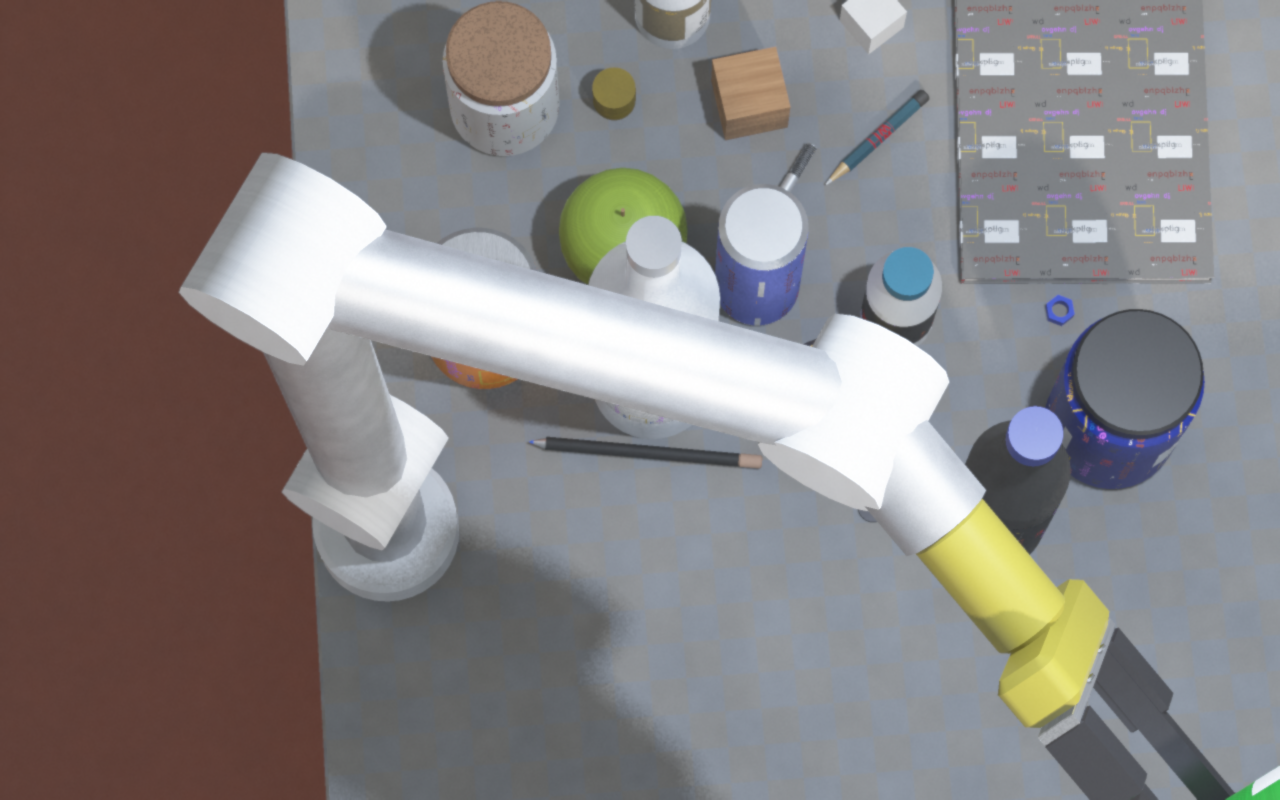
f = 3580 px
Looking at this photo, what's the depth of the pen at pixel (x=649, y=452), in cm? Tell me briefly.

About 220 cm from the camera.

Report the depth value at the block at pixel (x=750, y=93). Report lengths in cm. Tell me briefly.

Roughly 223 cm from the viewpoint.

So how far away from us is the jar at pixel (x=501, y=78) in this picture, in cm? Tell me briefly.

It's 216 cm away.

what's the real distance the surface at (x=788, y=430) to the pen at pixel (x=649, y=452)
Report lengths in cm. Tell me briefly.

They're about 50 cm apart.

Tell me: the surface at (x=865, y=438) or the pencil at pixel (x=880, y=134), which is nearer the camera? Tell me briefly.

The surface at (x=865, y=438) is closest.

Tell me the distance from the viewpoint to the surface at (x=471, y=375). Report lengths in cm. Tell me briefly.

It's 219 cm away.

